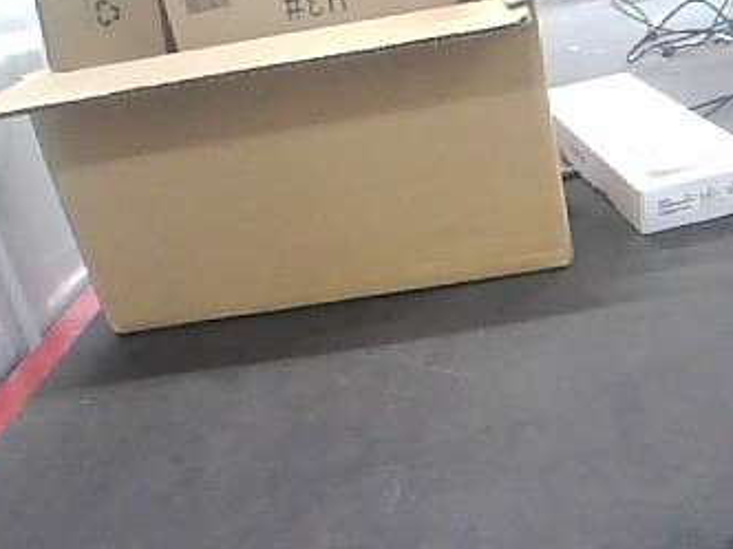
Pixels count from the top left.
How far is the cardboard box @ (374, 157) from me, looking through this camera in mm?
974 millimeters
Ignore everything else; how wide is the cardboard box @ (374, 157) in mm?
245 millimeters
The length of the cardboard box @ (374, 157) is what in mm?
440 millimeters
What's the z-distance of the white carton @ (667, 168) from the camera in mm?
1104 millimeters
